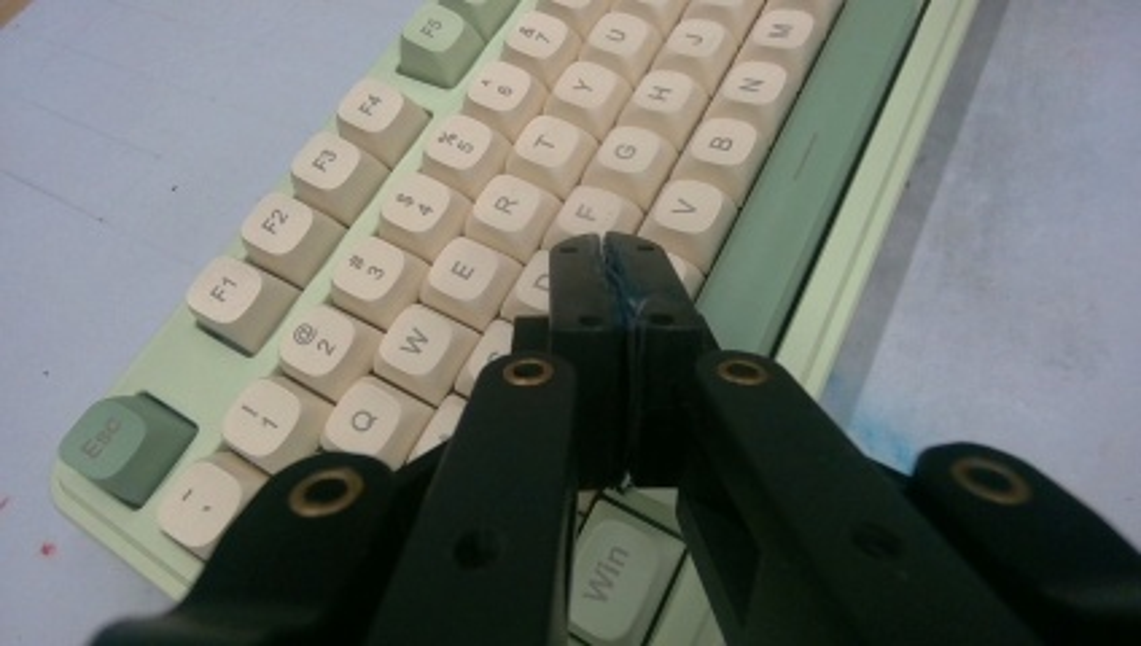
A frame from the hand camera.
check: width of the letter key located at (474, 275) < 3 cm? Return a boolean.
True
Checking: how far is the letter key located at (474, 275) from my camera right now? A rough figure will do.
13 cm.
